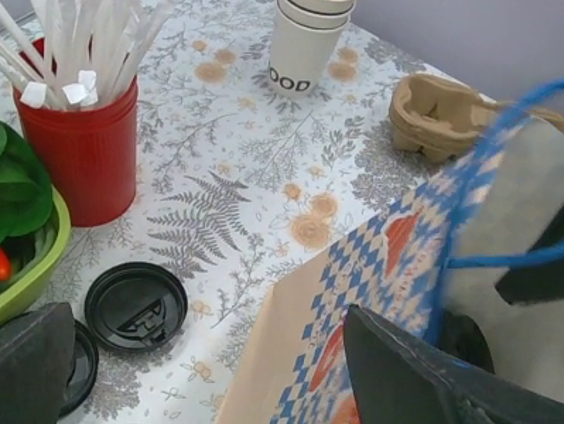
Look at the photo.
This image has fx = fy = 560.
**how far between the surface at x=17, y=218 and the surface at x=448, y=109**
About 51.9 cm.

**From where this photo was taken, how far away is the surface at x=397, y=397?**
It's about 11.0 cm away.

**Camera distance of the surface at x=383, y=414?**
Around 11.9 cm.

**Which would the camera see as farther away: the surface at x=273, y=273 or the surface at x=383, y=373?**
The surface at x=273, y=273 is the more distant one.

